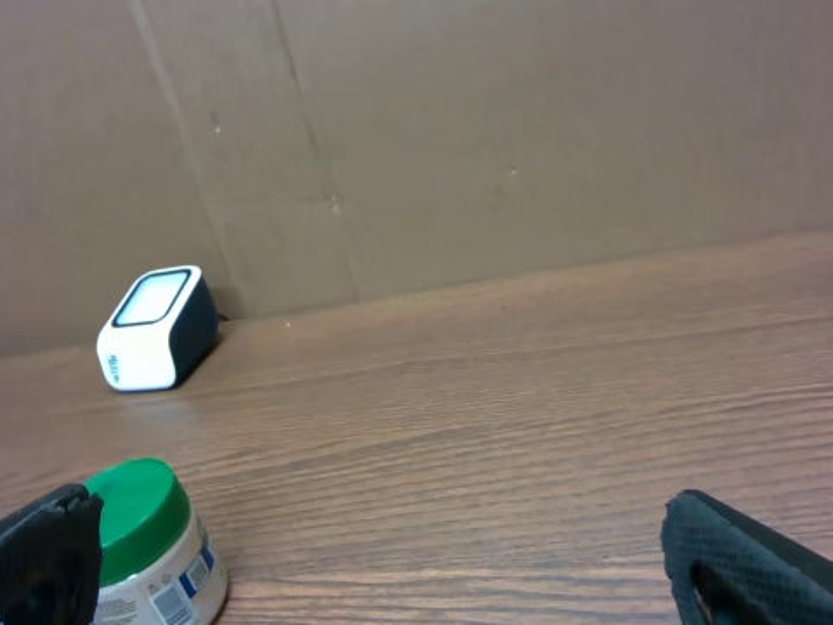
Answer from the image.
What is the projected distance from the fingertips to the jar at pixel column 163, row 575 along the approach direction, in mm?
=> 124 millimeters
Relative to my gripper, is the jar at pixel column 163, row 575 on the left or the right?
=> left
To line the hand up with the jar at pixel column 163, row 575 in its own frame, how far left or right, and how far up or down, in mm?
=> 115 millimeters to the left / 162 millimeters down
